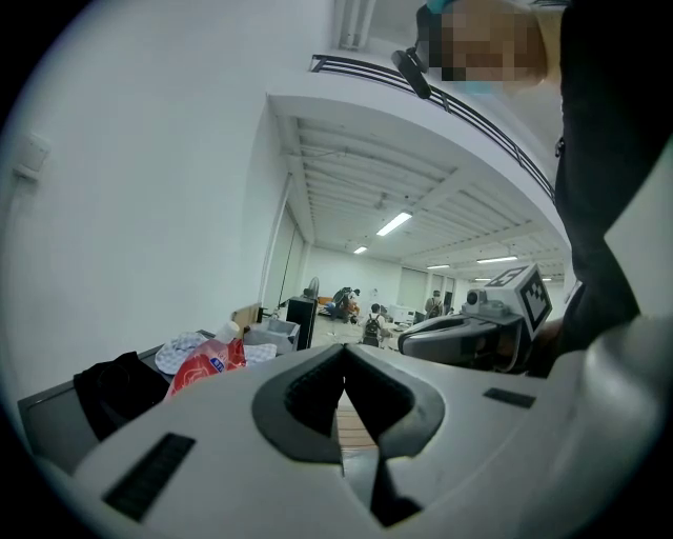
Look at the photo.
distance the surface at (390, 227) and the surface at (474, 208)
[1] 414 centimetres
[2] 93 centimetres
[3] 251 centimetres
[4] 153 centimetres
[4] 153 centimetres

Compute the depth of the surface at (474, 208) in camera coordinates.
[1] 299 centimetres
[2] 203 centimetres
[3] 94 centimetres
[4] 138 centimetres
[2] 203 centimetres

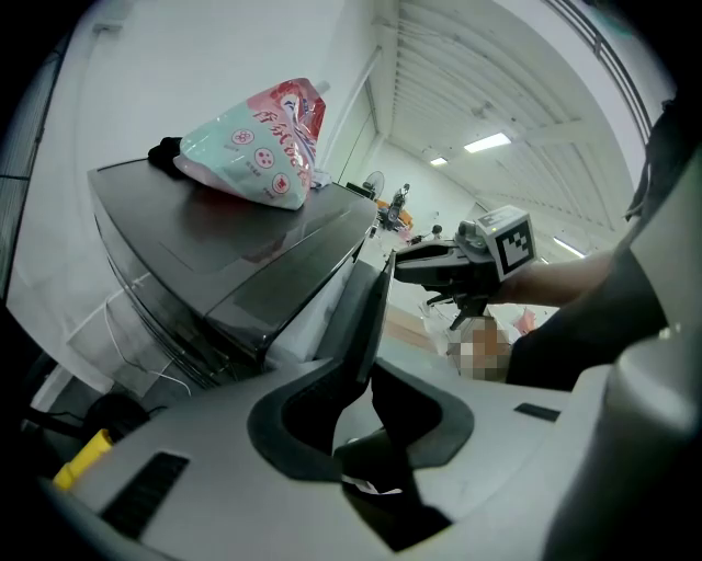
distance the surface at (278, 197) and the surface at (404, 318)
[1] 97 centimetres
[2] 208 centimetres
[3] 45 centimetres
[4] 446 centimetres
[2] 208 centimetres

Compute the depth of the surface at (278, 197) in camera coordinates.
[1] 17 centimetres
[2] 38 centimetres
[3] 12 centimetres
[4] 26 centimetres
[1] 17 centimetres

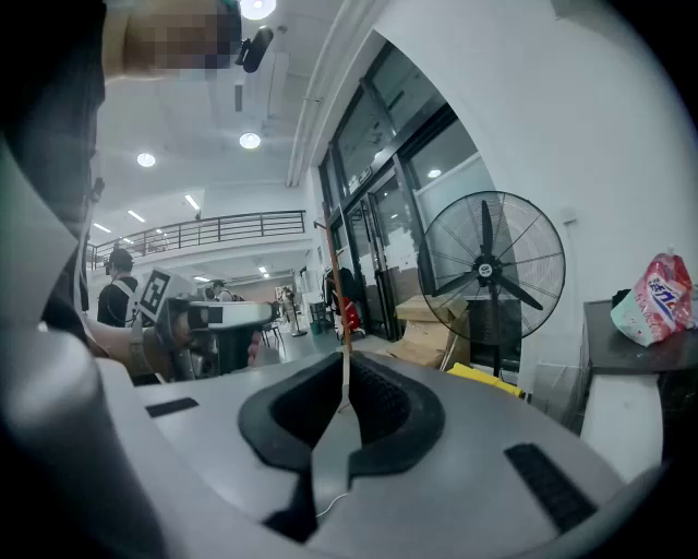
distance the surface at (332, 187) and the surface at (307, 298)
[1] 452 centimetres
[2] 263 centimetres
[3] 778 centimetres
[2] 263 centimetres

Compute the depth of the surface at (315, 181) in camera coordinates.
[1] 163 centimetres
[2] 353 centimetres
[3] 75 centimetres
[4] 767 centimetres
[2] 353 centimetres

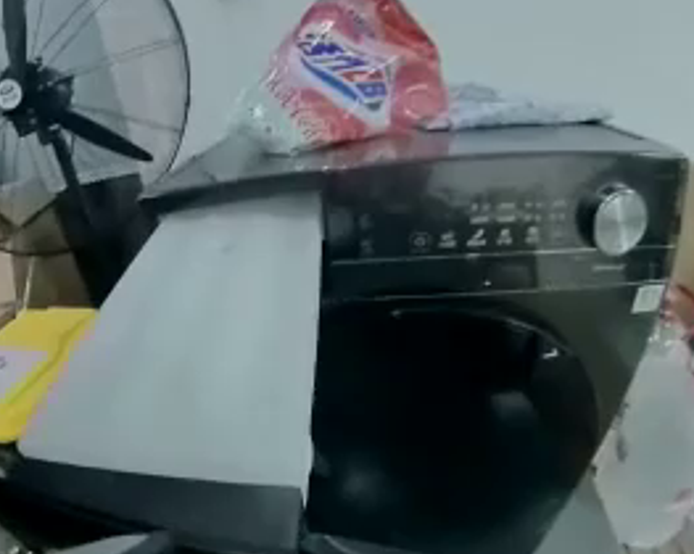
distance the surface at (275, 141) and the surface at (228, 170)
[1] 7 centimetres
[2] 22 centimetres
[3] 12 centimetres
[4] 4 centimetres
[1] 7 centimetres

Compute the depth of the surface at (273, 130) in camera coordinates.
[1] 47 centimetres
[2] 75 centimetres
[1] 47 centimetres

